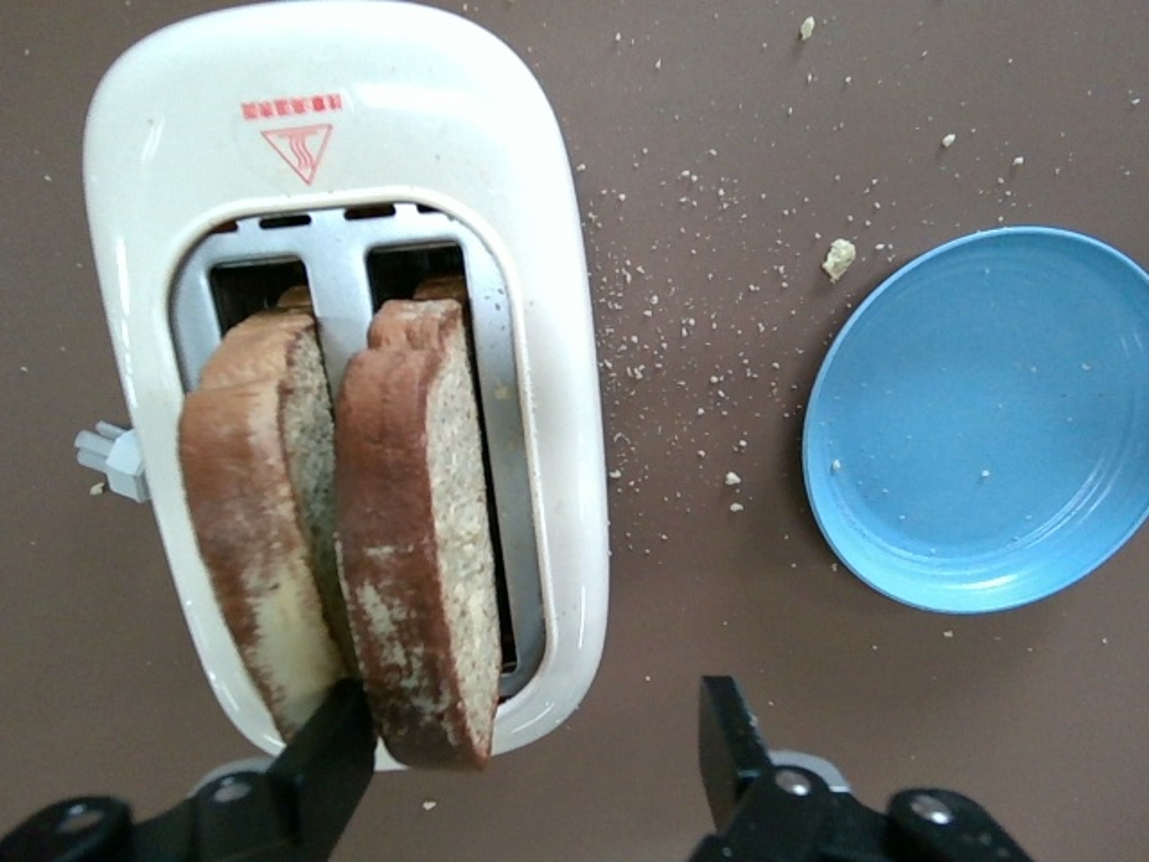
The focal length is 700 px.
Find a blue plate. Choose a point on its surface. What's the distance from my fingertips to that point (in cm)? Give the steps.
Where the fingertips would meet: pixel (536, 702), depth: about 16.4 cm
Blue plate: pixel (975, 448), depth: about 36.5 cm
Ahead = object depth - fingertip depth = 36.5 - 16.4 = 20.1 cm
Right of the fingertips: about 21.9 cm
Down from the fingertips: about -5.7 cm
Distance = sqrt(ahead^2 + right^2 + down^2) = sqrt(20.1^2 + 21.9^2 + (-5.7)^2) = 30.3 cm
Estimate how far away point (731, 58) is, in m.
0.318
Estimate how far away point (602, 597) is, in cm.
21.5
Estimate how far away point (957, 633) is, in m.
0.399
